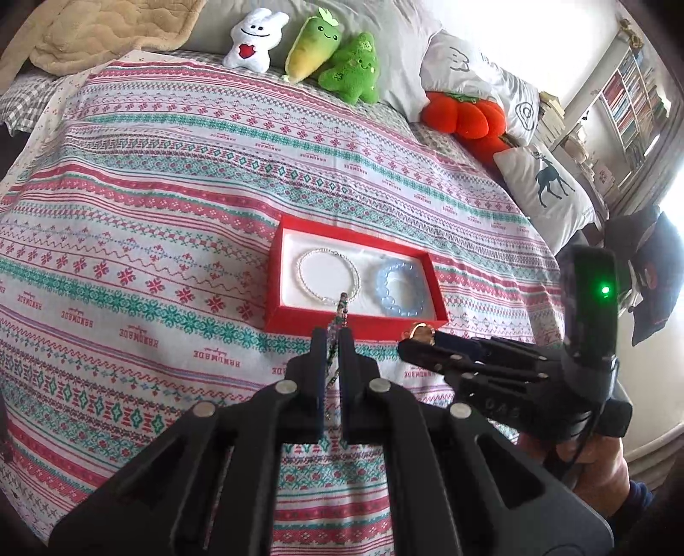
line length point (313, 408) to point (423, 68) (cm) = 102.1
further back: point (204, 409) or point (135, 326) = point (135, 326)
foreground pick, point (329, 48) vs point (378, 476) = point (378, 476)
